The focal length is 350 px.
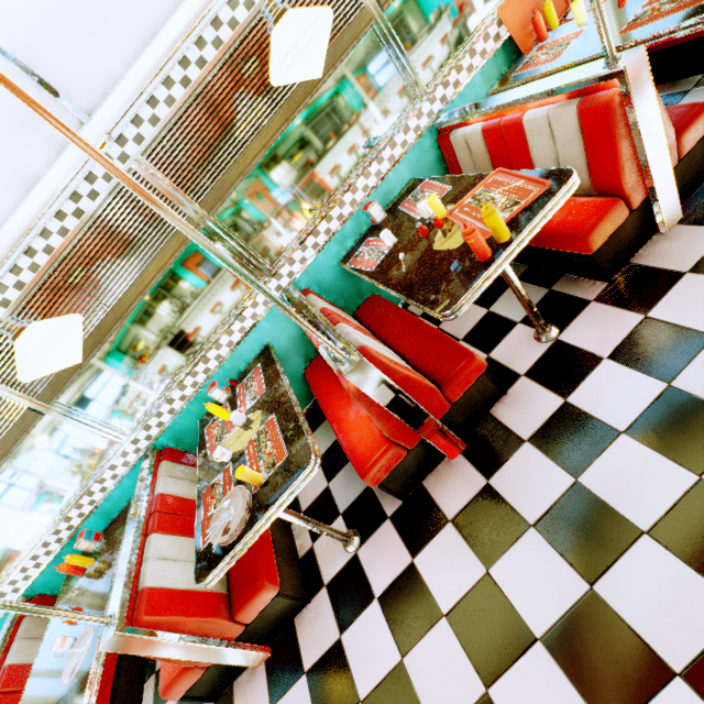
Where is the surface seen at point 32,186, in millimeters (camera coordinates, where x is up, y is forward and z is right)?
(1060, 2254, -2046)

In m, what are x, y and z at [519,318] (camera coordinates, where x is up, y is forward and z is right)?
(0.25, 2.65, 1.26)

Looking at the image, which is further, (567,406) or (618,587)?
(567,406)

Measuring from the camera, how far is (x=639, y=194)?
210 centimetres

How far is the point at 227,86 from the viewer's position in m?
2.46

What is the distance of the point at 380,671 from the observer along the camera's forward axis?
6.34 feet

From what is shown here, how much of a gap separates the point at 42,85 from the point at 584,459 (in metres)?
3.64

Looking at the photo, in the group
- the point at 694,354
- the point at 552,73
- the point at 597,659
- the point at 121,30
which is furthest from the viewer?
the point at 552,73

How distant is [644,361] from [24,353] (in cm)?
317

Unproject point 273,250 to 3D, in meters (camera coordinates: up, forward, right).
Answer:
(0.88, 3.06, -0.68)

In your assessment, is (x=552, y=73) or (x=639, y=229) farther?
(x=552, y=73)

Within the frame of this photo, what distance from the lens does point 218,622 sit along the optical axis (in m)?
2.22

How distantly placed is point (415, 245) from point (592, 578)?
2.05 m

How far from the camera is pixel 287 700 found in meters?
2.19

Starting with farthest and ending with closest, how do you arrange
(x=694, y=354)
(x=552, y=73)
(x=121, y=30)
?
1. (x=552, y=73)
2. (x=121, y=30)
3. (x=694, y=354)

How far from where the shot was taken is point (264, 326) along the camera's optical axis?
10.7 feet

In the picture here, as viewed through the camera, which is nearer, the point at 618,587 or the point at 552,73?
the point at 618,587

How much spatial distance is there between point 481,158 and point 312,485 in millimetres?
3089

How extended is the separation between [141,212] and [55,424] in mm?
1928

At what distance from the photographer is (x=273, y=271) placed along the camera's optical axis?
309 centimetres

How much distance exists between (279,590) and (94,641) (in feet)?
4.21

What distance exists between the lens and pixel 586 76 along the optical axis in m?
1.85

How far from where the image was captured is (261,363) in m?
3.13
